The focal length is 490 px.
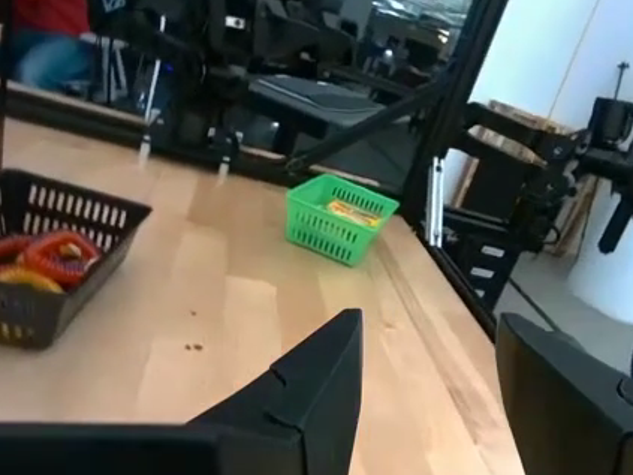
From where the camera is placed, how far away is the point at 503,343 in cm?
9.5

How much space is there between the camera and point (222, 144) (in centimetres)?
77.3

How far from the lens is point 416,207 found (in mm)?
834

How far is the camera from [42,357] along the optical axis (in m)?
0.345

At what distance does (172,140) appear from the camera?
0.763m

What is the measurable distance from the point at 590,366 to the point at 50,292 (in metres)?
0.338

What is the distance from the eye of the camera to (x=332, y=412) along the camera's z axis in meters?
0.072

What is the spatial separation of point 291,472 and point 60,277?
42.9 centimetres

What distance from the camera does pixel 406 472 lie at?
0.342 metres

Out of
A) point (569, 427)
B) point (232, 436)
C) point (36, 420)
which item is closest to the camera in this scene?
point (232, 436)

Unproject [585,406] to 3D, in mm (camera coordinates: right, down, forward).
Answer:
(38, 24, 63)

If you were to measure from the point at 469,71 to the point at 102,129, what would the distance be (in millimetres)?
577

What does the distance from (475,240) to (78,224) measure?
634 millimetres

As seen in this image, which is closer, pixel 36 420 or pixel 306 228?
pixel 36 420

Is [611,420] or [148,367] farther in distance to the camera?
[148,367]

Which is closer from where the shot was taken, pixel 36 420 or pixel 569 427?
pixel 569 427

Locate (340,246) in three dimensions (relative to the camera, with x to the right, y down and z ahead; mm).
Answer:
(33, 12, 621)

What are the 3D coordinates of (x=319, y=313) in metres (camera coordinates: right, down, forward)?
(0.005, 0.078, 0.495)

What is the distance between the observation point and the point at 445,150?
79.9 centimetres

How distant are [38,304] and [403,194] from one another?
62.6 centimetres

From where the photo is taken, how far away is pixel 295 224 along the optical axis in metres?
0.622

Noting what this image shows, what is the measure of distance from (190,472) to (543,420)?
63 millimetres

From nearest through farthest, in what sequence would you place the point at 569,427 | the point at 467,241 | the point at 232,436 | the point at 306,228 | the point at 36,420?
the point at 232,436, the point at 569,427, the point at 36,420, the point at 306,228, the point at 467,241
